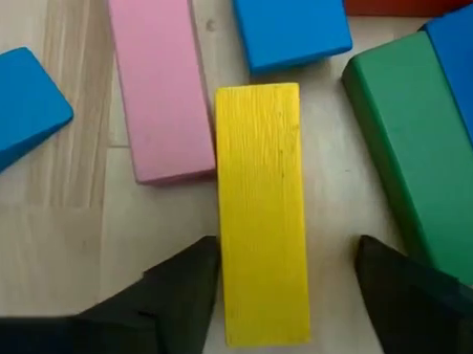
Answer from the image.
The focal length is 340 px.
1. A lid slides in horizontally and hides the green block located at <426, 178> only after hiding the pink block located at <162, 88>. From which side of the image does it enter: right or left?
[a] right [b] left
[b]
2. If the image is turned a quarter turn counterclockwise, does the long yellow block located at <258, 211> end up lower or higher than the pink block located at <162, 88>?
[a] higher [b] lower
[a]
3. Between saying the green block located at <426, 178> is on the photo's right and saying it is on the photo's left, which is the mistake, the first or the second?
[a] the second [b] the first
[a]
